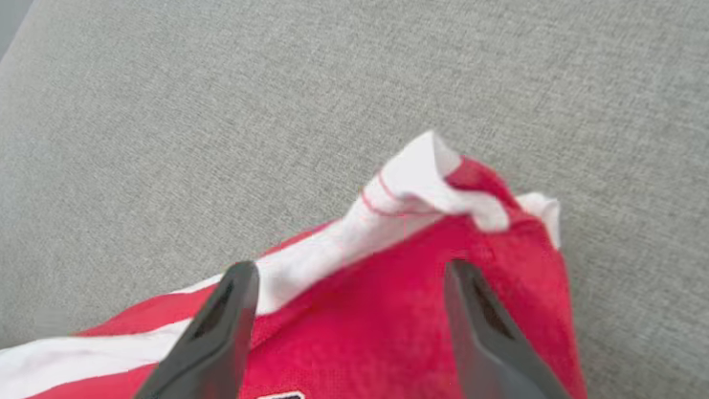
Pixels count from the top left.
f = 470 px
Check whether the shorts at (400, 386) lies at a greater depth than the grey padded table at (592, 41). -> no
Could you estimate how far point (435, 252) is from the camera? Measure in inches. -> 4.9 inches
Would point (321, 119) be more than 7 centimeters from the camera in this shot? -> yes
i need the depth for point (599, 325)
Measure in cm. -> 12.0 centimeters
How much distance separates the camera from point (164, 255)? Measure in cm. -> 19.7 centimeters
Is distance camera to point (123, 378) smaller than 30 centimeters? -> yes
